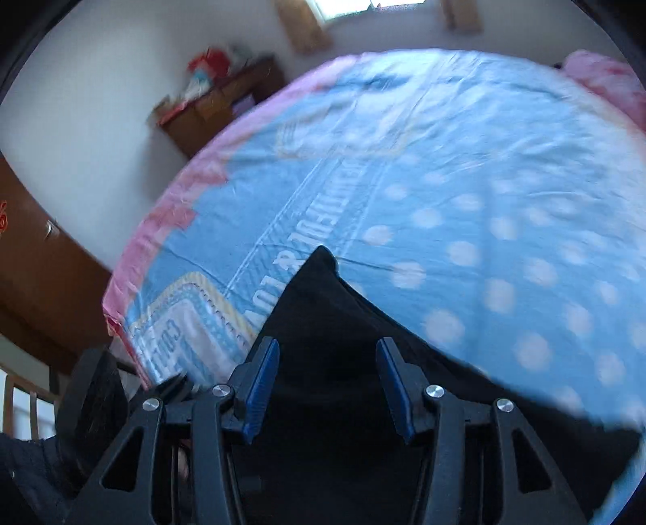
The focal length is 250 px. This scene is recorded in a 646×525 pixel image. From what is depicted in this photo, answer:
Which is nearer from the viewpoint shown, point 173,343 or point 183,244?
point 173,343

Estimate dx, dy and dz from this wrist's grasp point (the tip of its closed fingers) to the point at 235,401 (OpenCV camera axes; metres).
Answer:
(-0.031, 0.004, -0.058)

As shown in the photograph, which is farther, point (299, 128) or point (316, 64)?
point (316, 64)

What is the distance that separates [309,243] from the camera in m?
0.281

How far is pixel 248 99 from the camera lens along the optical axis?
1.682 meters

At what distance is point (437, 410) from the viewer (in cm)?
6.4

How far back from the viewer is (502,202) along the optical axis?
213 millimetres

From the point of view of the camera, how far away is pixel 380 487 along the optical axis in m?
0.129

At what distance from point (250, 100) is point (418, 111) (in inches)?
78.87

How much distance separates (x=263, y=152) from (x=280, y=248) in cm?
30.3

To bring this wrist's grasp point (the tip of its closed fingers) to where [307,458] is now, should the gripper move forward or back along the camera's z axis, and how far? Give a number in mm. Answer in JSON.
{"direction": "forward", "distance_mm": 28}

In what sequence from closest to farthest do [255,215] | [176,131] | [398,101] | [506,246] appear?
1. [506,246]
2. [255,215]
3. [398,101]
4. [176,131]

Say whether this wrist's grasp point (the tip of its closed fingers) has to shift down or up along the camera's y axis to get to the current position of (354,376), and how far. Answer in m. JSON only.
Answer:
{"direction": "down", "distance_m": 0.037}

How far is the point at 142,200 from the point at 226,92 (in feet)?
3.768

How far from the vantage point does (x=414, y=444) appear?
6.1 centimetres

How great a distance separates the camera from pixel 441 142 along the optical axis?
0.303m

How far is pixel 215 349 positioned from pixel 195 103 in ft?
6.152

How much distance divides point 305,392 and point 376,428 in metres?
0.061

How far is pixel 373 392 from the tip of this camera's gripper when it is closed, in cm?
6.6

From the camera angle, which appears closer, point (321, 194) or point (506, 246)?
point (506, 246)

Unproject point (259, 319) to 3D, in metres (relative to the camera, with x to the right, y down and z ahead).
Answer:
(-0.068, 0.042, 0.249)

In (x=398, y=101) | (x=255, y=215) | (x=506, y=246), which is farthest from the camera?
(x=398, y=101)

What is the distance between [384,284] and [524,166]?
25.9 cm

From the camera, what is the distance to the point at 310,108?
1.758 ft

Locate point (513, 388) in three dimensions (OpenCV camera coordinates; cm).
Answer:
(13.8, 8.1, 13.0)

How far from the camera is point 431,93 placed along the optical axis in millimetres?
409

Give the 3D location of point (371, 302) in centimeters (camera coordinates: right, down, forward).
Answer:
(4.0, 2.1, 21.6)
